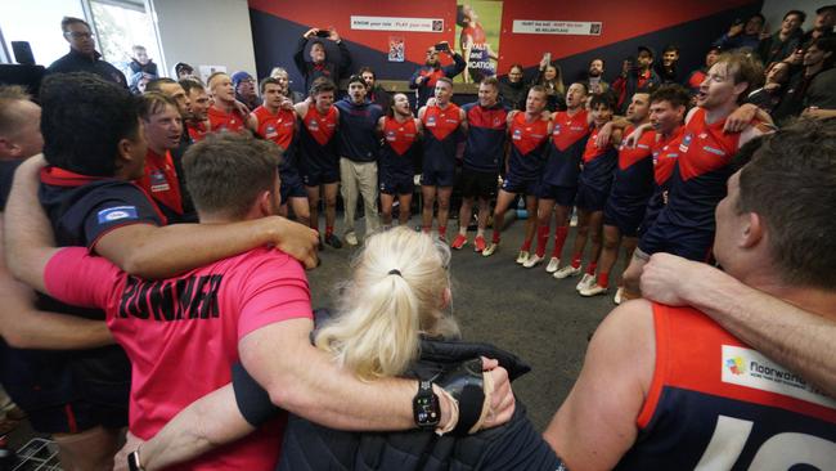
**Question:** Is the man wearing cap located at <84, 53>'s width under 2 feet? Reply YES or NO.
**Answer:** YES

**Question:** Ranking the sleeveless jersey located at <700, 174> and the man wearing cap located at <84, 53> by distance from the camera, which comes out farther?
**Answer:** The man wearing cap

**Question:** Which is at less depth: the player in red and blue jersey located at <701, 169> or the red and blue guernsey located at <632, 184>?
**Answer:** The player in red and blue jersey

